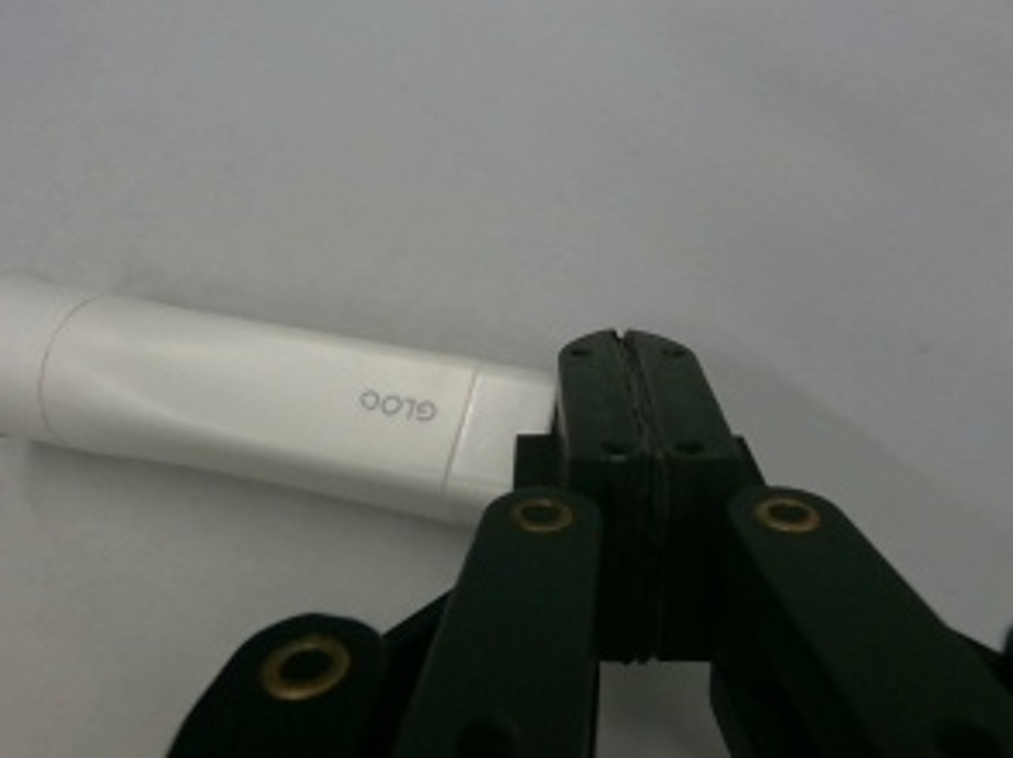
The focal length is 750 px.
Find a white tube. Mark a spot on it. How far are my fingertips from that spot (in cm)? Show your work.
Where the fingertips would meet: pixel (616, 387), depth ≈ 11.2 cm
White tube: pixel (373, 422), depth ≈ 8.8 cm
Forward = object depth − fingertip depth = 8.8 − 11.2 = -2.4 cm
Right of the fingertips ≈ -3.0 cm
Down from the fingertips ≈ 0.3 cm
Distance = √(forward² + right² + down²) = √((-2.4)² + (-3.0)² + 0.3²) = 3.9 cm
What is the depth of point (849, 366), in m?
0.12
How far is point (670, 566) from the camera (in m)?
0.07
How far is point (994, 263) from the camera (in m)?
0.12
